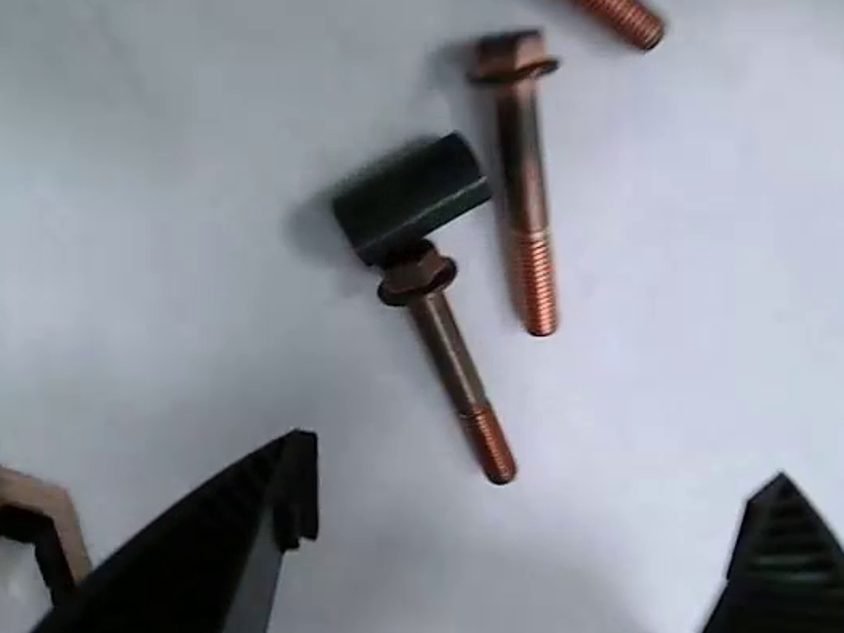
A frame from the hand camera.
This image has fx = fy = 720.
How long does the black sleeve measure from end to end? My estimate is 1.4 inches.
